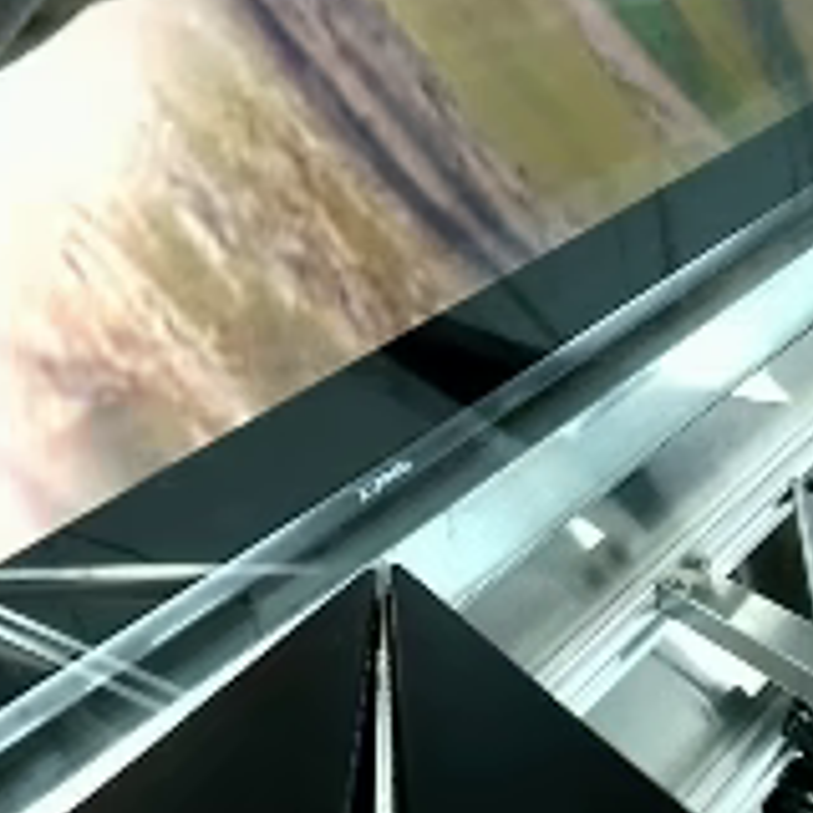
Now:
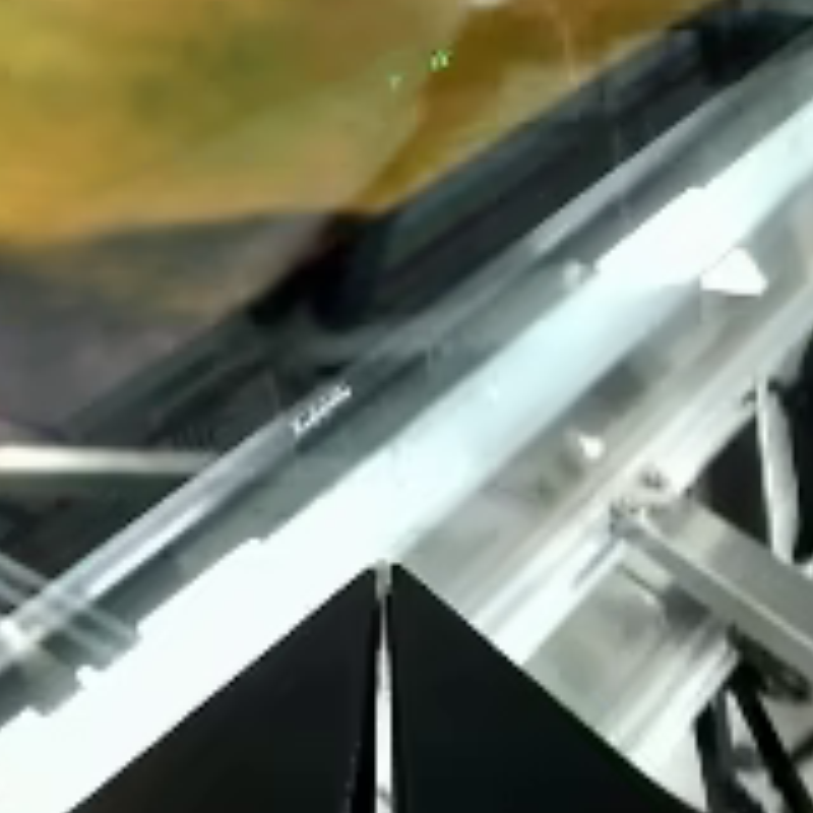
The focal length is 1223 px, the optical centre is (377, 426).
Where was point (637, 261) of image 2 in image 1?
[671, 365]
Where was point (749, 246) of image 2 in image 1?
[780, 358]
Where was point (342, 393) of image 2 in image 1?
[404, 467]
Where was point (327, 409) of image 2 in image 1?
[389, 479]
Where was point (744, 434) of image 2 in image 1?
[784, 532]
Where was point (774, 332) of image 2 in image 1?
[809, 438]
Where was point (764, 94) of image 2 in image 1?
[785, 223]
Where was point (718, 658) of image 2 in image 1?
[776, 750]
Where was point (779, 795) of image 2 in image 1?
out of view
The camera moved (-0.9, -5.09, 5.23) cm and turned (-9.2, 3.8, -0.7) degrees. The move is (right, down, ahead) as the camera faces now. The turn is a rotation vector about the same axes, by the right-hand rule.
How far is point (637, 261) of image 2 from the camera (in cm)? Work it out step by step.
In image 1: (671, 365)
Lens distortion: small
With the camera's turn undone = (671, 365) rotated by (9.2, -3.8, 0.7) degrees = (593, 170)
Parallax in y = 170 - 261 = -91 px
Pixels from centre = 170 - 426 = -256 px
Depth = (focal length * move down - pixels from centre * move ahead) / parallax = (1223 * (-5.09) - (-256) * 5.23) / (-91) = (-6225.07 - (-1338.88)) / (-91) = -4886.19 / (-91) = 53.7 cm
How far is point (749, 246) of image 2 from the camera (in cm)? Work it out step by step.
In image 1: (780, 358)
Lens distortion: small
With the camera's turn undone = (780, 358) rotated by (9.2, -3.8, 0.7) degrees = (701, 165)
Parallax in y = 165 - 246 = -81 px
Pixels from centre = 165 - 426 = -261 px
Depth = (focal length * move down - pixels from centre * move ahead) / parallax = (1223 * (-5.09) - (-261) * 5.23) / (-81) = (-6225.07 - (-1365.03)) / (-81) = -4860.04 / (-81) = 60.0 cm
